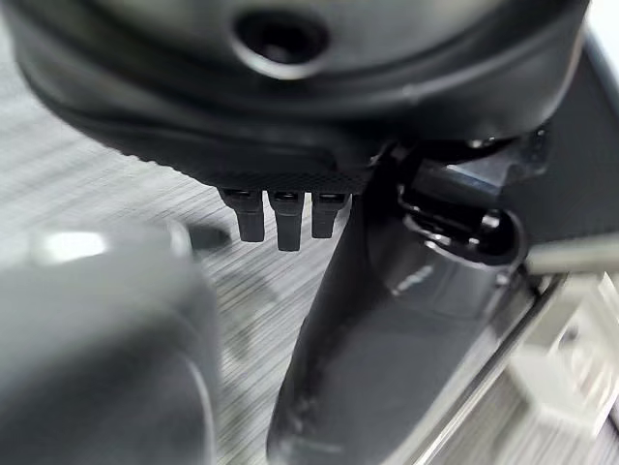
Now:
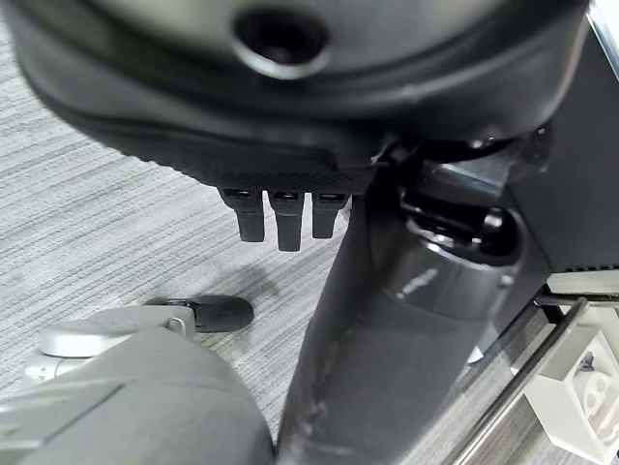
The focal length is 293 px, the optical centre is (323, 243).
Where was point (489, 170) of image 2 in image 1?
on the gripper
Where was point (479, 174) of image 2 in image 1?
on the gripper
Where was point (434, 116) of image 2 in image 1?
on the gripper
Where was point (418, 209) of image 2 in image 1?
on the gripper
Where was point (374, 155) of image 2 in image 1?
on the gripper
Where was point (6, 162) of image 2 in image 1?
out of view
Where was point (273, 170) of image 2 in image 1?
on the gripper
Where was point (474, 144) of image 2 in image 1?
on the gripper
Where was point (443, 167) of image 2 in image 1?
on the gripper
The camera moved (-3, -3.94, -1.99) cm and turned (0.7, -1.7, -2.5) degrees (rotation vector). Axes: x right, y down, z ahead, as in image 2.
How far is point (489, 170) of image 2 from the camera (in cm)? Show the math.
Match in image 1: it moves with the camera, so can't triangulate
Estimated depth ≈ 6.5 cm
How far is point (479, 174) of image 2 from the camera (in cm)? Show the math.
Match in image 1: it moves with the camera, so can't triangulate
Estimated depth ≈ 6.6 cm
